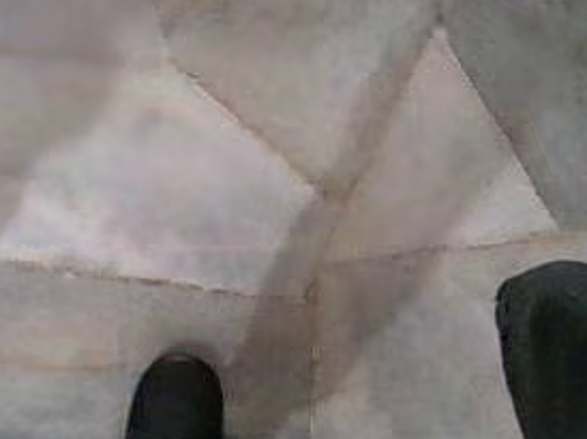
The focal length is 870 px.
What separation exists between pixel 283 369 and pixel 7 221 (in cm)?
24.0

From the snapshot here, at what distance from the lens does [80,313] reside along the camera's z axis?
647mm

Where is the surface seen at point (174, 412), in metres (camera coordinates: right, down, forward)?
(-0.085, 0.138, 0.607)

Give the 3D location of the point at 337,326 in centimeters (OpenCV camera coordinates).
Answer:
(3.2, 8.3, 67.2)

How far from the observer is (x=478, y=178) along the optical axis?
0.691 m

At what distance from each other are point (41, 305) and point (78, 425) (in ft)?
0.316

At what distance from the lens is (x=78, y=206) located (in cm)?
64.9

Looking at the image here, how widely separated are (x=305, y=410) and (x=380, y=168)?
0.194 metres

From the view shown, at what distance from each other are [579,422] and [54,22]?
626 mm

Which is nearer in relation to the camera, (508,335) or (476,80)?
(508,335)

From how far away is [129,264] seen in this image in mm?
653

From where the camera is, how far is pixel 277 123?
0.673 m

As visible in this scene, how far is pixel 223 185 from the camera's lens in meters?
0.666

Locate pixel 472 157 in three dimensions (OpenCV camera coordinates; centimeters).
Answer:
(13.5, -4.7, 69.1)

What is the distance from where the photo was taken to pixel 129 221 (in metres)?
0.655

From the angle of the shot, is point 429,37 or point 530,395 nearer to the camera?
point 530,395

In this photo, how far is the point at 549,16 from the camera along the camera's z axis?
2.308 ft

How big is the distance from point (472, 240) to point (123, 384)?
0.951ft

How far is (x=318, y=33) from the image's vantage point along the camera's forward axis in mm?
680

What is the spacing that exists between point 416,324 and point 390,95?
0.580ft

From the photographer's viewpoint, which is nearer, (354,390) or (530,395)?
(530,395)
